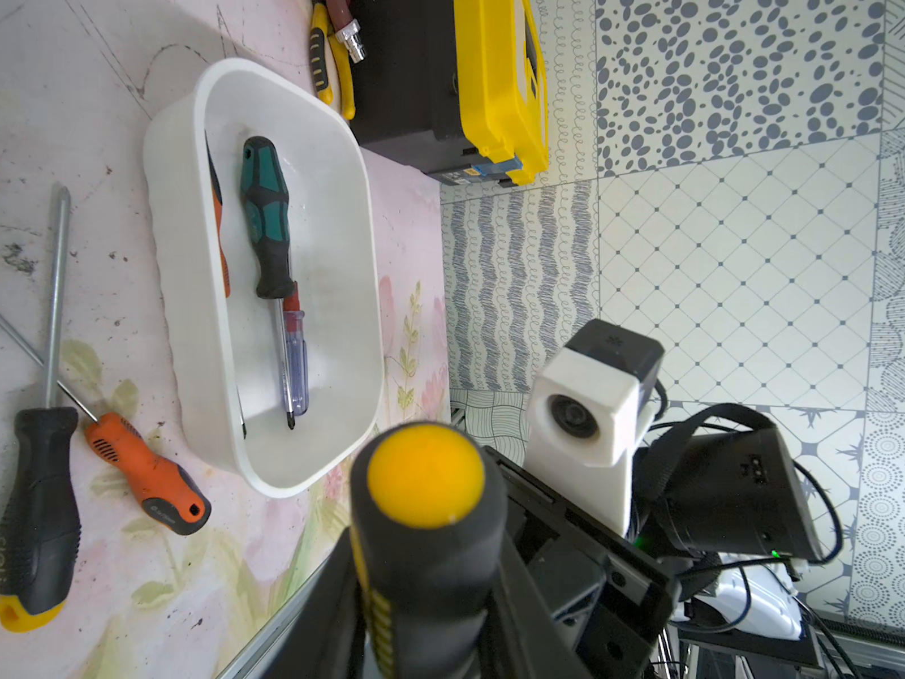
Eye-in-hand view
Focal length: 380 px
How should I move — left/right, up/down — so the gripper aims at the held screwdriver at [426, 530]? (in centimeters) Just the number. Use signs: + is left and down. [0, -4]
